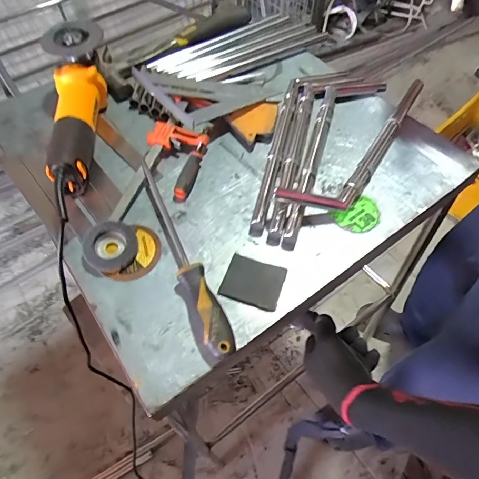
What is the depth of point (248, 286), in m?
0.44
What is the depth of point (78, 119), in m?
0.51
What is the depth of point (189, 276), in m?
0.45
